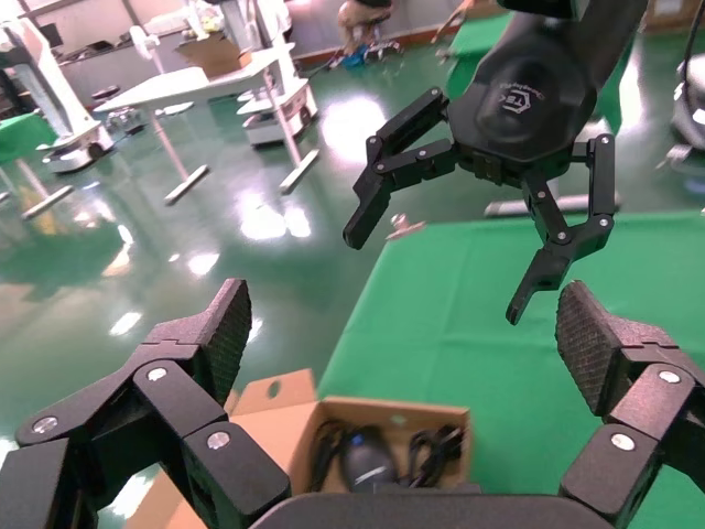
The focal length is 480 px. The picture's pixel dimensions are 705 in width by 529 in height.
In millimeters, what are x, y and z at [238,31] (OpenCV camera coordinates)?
(-758, -1560, 3246)

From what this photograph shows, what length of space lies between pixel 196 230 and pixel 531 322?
2.528 meters

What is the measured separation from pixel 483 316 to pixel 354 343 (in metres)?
0.187

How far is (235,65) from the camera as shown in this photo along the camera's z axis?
262.8cm

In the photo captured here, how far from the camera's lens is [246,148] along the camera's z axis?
12.395 feet

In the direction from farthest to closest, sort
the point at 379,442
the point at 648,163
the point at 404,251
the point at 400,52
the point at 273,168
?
the point at 400,52
the point at 273,168
the point at 648,163
the point at 404,251
the point at 379,442

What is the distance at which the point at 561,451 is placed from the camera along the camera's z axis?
19.09 inches

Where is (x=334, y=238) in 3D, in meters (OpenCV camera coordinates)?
(-0.085, -0.127, 2.359)

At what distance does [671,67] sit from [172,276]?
120.85 inches

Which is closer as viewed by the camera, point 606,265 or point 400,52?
point 606,265

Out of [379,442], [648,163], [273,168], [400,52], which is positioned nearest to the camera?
[379,442]

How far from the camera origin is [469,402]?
564mm

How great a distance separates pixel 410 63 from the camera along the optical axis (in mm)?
4393

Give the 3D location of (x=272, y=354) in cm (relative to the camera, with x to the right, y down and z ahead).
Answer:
(-30.2, 34.3, 184.5)

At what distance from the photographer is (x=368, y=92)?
13.338 feet

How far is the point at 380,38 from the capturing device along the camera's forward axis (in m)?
4.979

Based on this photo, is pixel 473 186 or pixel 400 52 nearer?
pixel 473 186

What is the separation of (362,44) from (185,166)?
2.347 m

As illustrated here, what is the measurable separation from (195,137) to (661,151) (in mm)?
3708

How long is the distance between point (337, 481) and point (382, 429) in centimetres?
7.4

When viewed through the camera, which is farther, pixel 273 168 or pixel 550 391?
pixel 273 168

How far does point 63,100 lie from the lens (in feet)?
15.165

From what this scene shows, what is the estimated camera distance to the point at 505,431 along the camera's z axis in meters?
0.521
